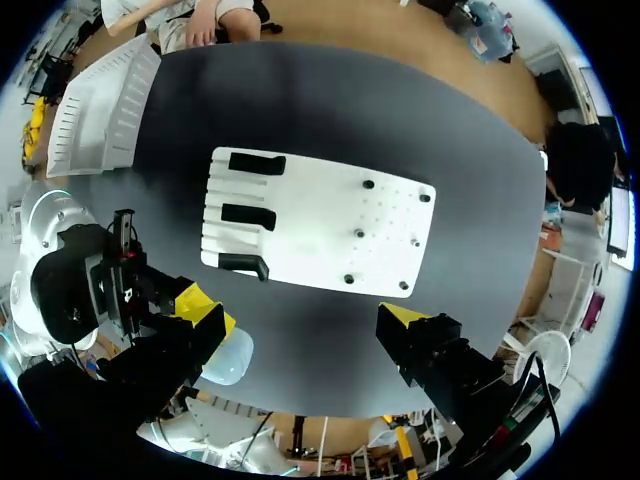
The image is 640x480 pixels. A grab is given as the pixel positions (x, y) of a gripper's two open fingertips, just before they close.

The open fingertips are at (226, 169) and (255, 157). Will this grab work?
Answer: No

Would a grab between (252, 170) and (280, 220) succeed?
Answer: No

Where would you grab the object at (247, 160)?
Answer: [[256, 183], [263, 148]]

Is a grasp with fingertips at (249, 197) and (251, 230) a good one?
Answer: Yes

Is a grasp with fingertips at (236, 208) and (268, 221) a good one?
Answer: No

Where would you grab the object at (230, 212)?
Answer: [[250, 231], [254, 197]]

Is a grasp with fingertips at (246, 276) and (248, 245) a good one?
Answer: Yes

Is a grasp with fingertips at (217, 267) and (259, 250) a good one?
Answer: No

